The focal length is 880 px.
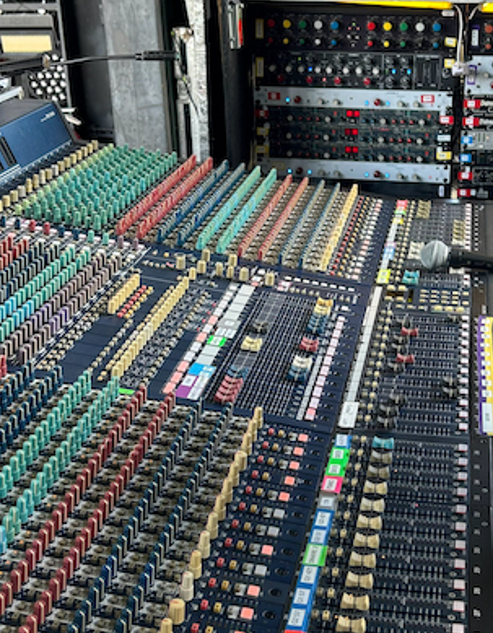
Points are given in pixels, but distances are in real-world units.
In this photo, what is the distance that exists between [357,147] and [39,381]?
1.75 meters

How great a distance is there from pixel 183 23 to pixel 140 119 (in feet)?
1.67

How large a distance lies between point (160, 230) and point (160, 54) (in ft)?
2.75

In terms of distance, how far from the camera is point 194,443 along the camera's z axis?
1.38 m

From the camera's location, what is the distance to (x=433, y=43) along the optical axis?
274 centimetres

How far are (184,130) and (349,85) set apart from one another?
3.84 feet

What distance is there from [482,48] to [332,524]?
1.99 metres

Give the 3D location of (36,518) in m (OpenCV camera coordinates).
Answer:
(-0.28, 0.27, 1.23)

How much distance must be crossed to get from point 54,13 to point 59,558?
358cm

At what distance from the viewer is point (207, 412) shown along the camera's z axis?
4.79ft

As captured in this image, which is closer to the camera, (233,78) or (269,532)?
(269,532)

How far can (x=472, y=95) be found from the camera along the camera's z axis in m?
2.77

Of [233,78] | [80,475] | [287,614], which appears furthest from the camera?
[233,78]

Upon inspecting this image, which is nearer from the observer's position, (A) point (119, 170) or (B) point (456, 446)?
(B) point (456, 446)

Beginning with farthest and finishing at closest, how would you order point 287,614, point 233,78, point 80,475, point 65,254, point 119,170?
point 233,78
point 119,170
point 65,254
point 80,475
point 287,614

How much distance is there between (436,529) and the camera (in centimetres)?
123

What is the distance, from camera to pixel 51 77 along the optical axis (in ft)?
14.3

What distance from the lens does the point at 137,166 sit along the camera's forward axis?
2.36 meters

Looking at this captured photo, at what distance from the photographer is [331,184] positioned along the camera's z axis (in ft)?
9.48

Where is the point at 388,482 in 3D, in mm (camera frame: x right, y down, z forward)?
(214, 249, 1325)

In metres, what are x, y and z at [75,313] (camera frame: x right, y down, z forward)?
(-0.32, -0.01, 1.68)

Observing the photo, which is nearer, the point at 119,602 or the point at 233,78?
the point at 119,602

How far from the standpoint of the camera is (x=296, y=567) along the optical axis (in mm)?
1168
